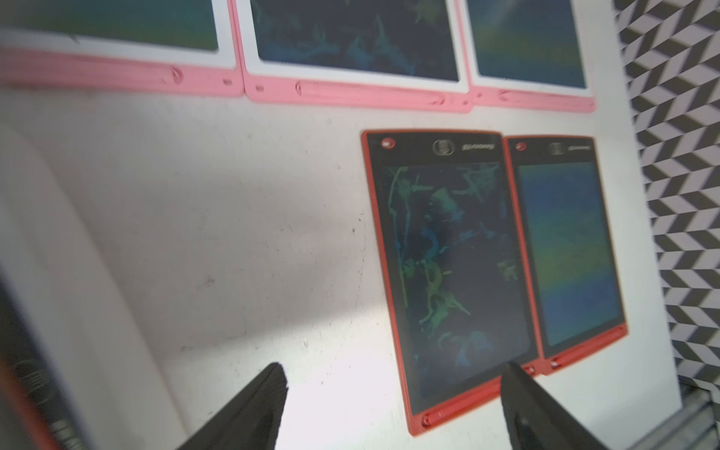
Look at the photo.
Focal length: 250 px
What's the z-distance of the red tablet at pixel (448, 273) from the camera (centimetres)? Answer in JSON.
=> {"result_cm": 21.2}
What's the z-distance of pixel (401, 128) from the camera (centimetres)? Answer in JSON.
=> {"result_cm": 21.8}
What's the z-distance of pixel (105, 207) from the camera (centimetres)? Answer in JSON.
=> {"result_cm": 14.4}
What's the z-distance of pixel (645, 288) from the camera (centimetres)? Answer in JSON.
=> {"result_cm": 33.6}
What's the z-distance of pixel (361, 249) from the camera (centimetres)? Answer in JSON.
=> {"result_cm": 19.2}
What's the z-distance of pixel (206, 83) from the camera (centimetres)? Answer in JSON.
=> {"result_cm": 16.8}
